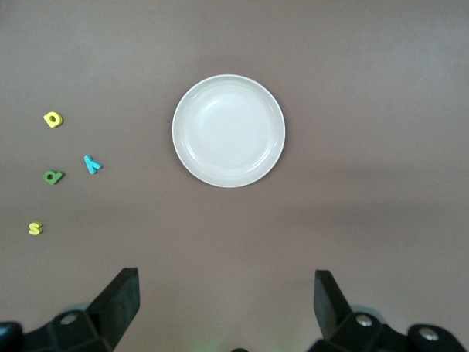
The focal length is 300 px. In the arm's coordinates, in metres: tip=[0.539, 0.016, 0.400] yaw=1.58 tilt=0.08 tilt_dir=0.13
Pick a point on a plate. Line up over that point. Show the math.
Plate: at (229, 124)
Where the gripper would land: (238, 157)
Error right in the image ≈ -0.016 m
Error up in the image ≈ 0.061 m
Image right, in the arm's axes = (cos(yaw), sin(yaw)) = (cos(1.58), sin(1.58)) = (-0.009, 1.000)
Image up, in the arm's axes = (-sin(yaw), cos(yaw)) = (-1.000, -0.009)
Move = error right × image right + error up × image up = -0.016 × (-0.009, 1.000) + 0.061 × (-1.000, -0.009) = (-0.061, -0.017) m
New position = tip + move = (0.539, 0.016) + (-0.061, -0.017) = (0.478, -0.001) m
Length of the move = √((-0.061)² + (-0.017)²) = 0.063 m
Lined up before the move (within 0.02 m)? 0.063 ≥ 0.02, so no
